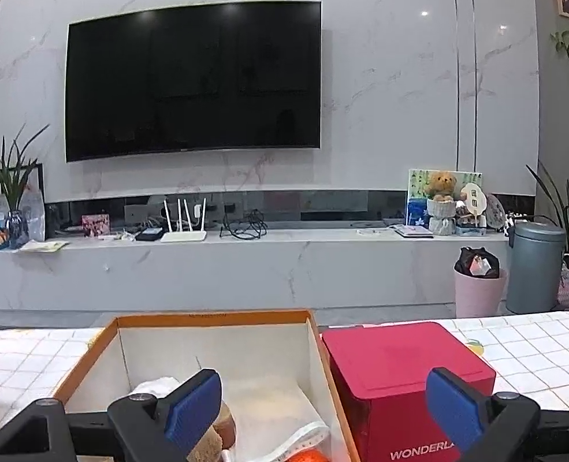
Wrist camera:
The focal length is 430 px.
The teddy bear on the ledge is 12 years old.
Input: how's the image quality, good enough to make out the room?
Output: Yes, it's bright and evenly lit, though fine detail looks a bit soft.
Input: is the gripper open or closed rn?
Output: It looks open, with a wide gap between the two blue-padded jaws.
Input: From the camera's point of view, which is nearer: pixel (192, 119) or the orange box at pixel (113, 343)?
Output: orange box at pixel (113, 343)
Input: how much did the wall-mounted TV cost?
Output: Can't tell from a photo.
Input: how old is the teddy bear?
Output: 12 years old.
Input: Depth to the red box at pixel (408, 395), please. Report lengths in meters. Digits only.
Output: 0.27
